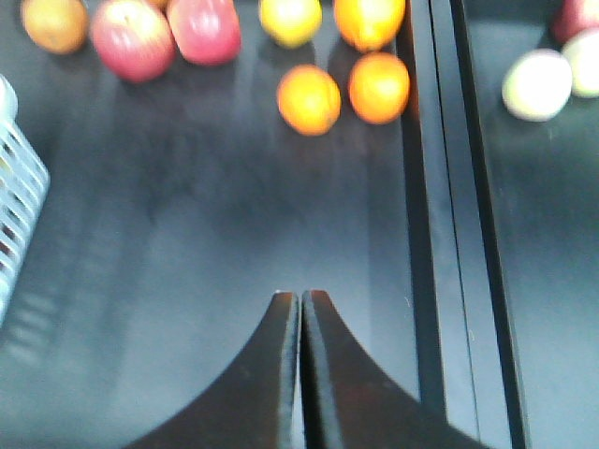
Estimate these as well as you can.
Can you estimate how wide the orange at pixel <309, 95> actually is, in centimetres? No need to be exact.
Approximately 8 cm
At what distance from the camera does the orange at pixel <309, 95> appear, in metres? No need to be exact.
Approximately 0.53 m
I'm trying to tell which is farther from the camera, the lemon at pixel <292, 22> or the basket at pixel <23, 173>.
The lemon
